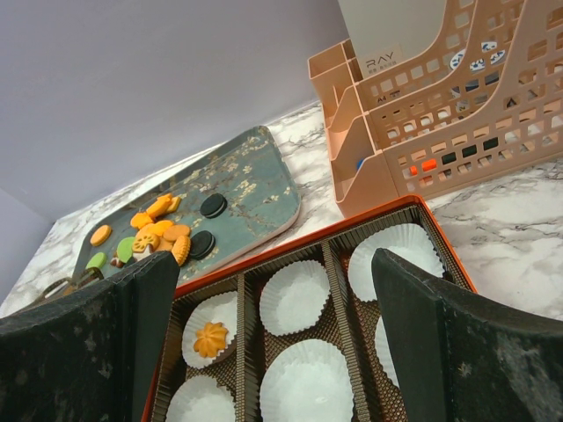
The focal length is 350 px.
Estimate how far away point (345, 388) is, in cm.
29.7
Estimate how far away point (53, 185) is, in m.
0.855
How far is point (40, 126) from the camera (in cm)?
73.5
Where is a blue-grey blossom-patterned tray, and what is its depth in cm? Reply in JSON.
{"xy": [244, 170], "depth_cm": 61.9}
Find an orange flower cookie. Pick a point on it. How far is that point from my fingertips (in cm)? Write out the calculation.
Where the fingertips would meet: at (270, 258), depth ≈ 14.9 cm
Orange flower cookie: at (209, 343), depth ≈ 39.0 cm
Forward = object depth − fingertip depth = 39.0 − 14.9 = 24.1 cm
Right of the fingertips ≈ -7.9 cm
Down from the fingertips ≈ 12.8 cm
Straight-line distance = √(forward² + right² + down²) = √(24.1² + (-7.9)² + 12.8²) = 28.4 cm
